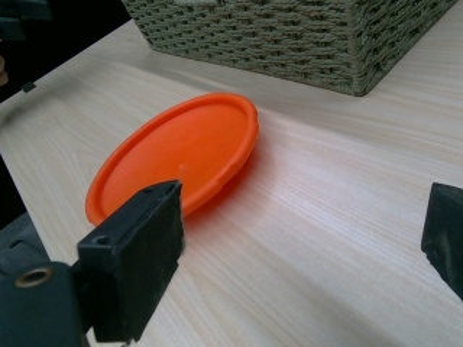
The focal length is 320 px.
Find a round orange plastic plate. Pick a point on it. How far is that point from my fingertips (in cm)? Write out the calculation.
Where the fingertips would meet: at (296, 191), depth ~ 11.2 cm
Round orange plastic plate: at (191, 145), depth ~ 26.8 cm
Ahead = object depth - fingertip depth = 26.8 - 11.2 = 15.6 cm
Right of the fingertips ~ -7.7 cm
Down from the fingertips ~ -3.1 cm
Total distance = sqrt(ahead**2 + right**2 + down**2) = sqrt(15.6**2 + (-7.7)**2 + (-3.1)**2) = 17.7 cm
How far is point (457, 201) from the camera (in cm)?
8.1
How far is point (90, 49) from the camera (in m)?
0.611
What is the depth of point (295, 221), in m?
0.187
